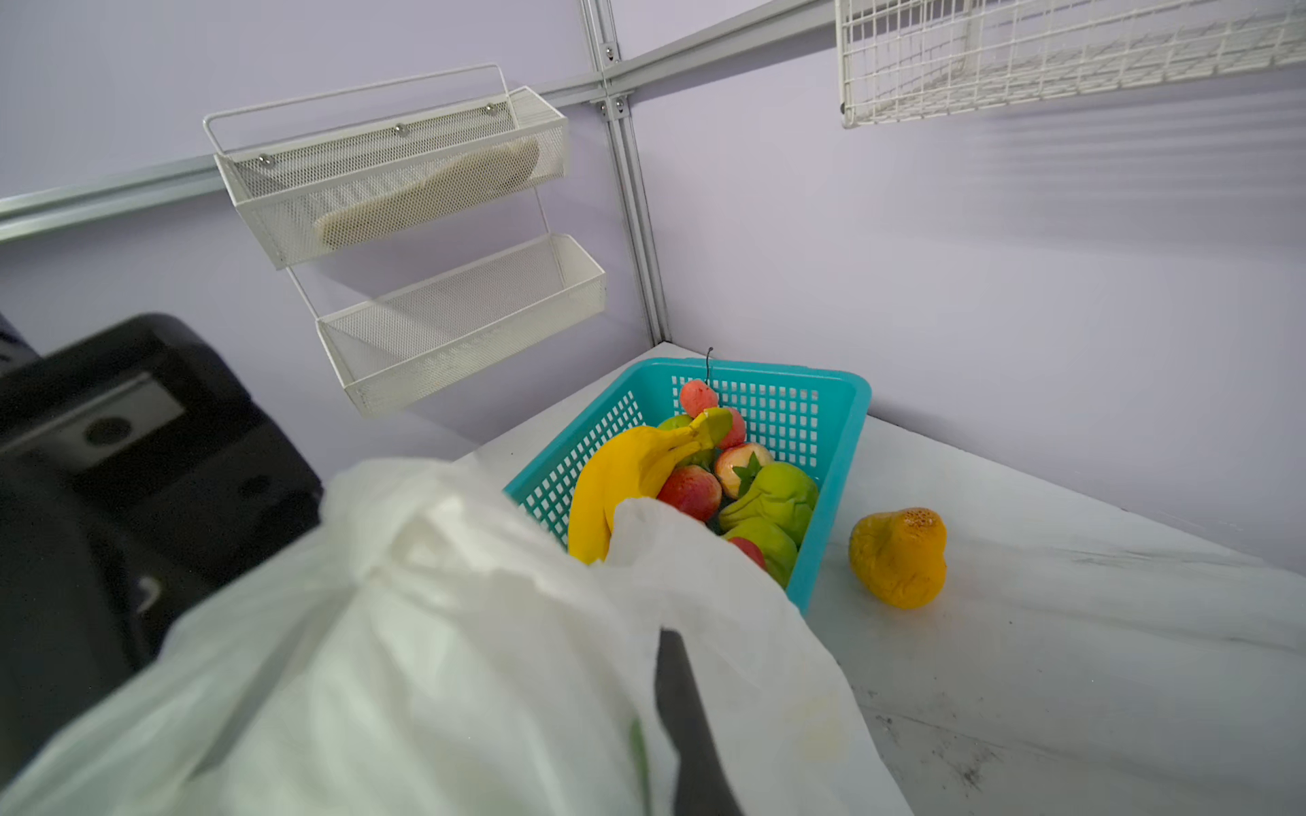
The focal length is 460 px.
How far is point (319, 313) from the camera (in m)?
0.551
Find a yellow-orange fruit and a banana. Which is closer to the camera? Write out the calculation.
Yellow-orange fruit: at (898, 558), depth ≈ 32.3 cm
Banana: at (630, 480), depth ≈ 37.1 cm
Compare the depths: 32.3 < 37.1
Closer: yellow-orange fruit
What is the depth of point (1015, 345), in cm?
40.8
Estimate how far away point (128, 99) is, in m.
0.426
